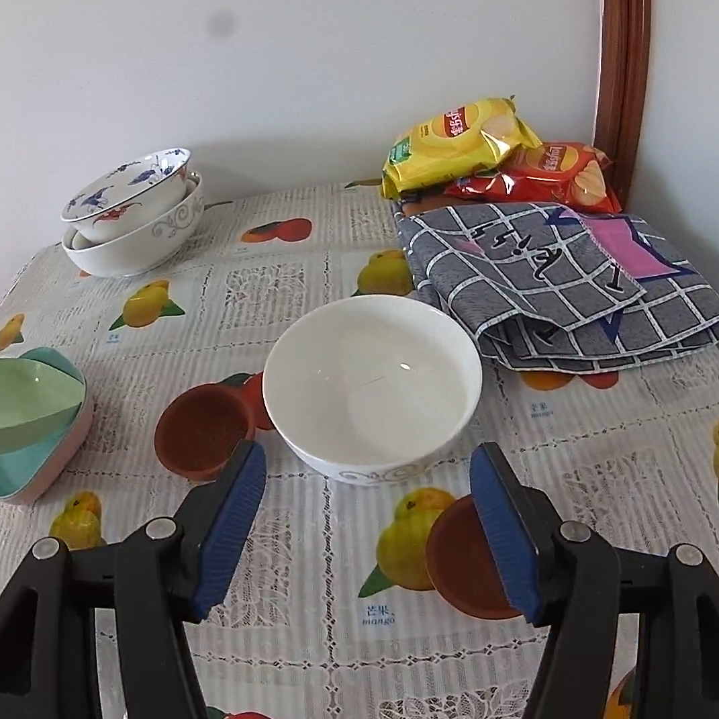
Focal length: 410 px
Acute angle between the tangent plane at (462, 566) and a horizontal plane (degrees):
27
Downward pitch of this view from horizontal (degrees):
48
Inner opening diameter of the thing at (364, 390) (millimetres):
113
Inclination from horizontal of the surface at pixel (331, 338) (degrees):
55
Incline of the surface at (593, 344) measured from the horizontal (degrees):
8
